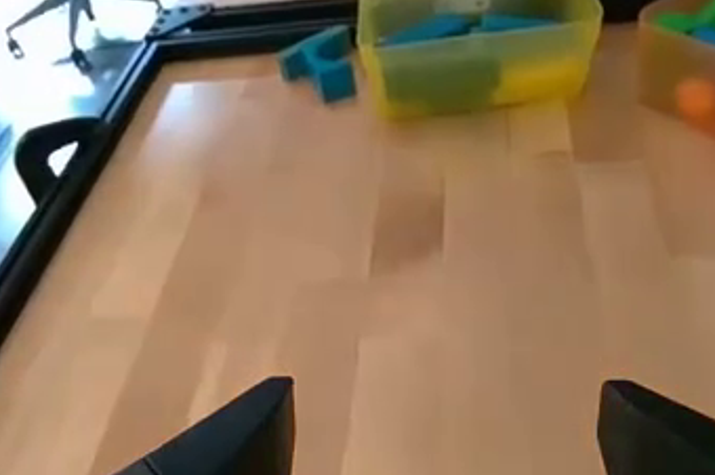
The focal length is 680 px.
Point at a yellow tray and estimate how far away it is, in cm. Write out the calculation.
Pixel: (480, 36)
Edge pixels: (361, 53), (601, 22)
Apparent size = √((601 - 361)² + (53 - 22)²) = 242 px
Real size ≈ 17.5 cm
Distance from the camera = focal length × real size / apparent size = 680 × 17.5 / 242 = 49.2 cm
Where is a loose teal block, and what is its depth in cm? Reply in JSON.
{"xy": [318, 57], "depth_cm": 60.7}
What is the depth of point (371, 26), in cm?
59.9
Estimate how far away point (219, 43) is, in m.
0.67
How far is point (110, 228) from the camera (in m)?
0.51
